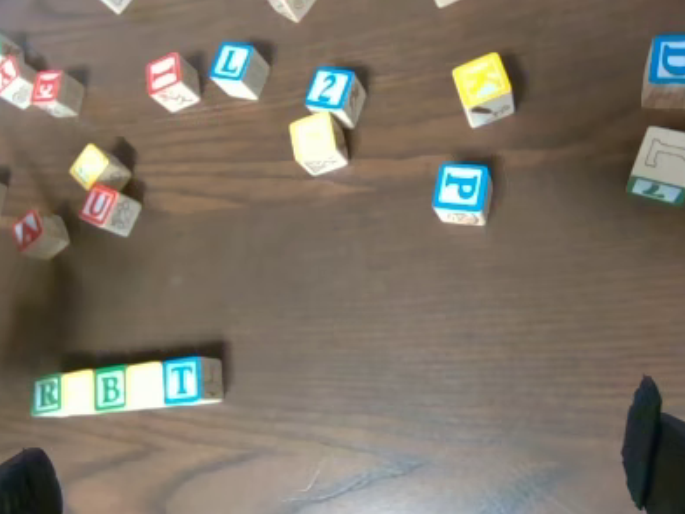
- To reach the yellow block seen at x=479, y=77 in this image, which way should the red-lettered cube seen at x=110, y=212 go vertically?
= up
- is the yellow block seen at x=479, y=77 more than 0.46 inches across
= yep
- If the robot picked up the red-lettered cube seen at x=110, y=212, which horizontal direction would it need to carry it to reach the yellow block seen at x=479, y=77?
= right
